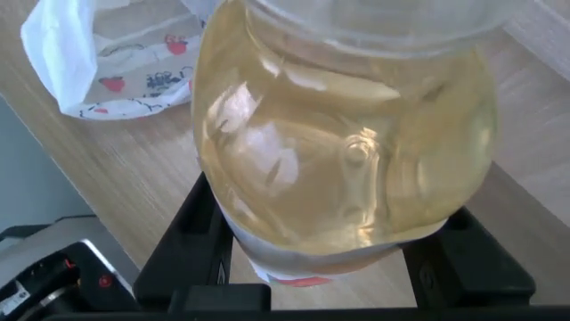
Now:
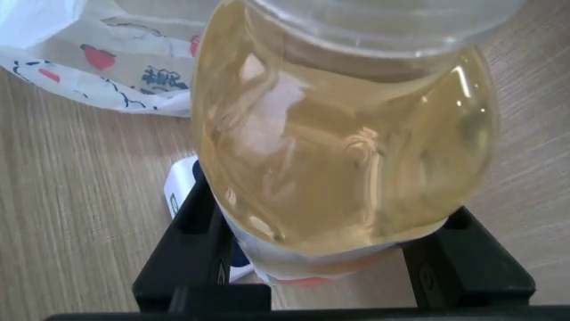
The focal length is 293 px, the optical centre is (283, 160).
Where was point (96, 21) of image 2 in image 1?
[98, 57]
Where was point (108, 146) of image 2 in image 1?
[150, 140]
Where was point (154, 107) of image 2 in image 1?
[167, 104]
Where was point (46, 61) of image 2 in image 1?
[97, 104]
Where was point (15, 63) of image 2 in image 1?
[80, 112]
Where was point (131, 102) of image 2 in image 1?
[153, 107]
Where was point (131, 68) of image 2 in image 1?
[136, 81]
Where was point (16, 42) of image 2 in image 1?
[77, 99]
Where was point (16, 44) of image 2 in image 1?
[77, 100]
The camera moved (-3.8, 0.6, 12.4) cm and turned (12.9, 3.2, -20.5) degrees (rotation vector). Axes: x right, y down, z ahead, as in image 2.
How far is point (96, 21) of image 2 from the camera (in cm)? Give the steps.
In image 1: (98, 57)
Lens distortion: small
Corrected for the turn = (98, 57) rotated by (-12.9, -3.2, 20.5) degrees = (125, 66)
Parallax in y = 66 − 21 = 45 px
Pixels from centre = 66 − 160 = -94 px
Depth = (focal length × move down − pixels from centre × move ahead) ÷ parallax = (293 × 0.6 − (-94) × 12.4) ÷ 45 = (175.8 − (-1165.6)) ÷ 45 = 1341.4 ÷ 45 = 29.8 cm
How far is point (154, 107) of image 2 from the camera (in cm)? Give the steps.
In image 1: (167, 104)
Lens distortion: small
Corrected for the turn = (167, 104) rotated by (-12.9, -3.2, 20.5) degrees = (167, 129)
Parallax in y = 129 − 107 = 22 px
Pixels from centre = 129 − 160 = -31 px
Depth = (focal length × move down − pixels from centre × move ahead) ÷ parallax = (293 × 0.6 − (-31) × 12.4) ÷ 22 = (175.8 − (-384.4)) ÷ 22 = 560.2 ÷ 22 = 25.5 cm
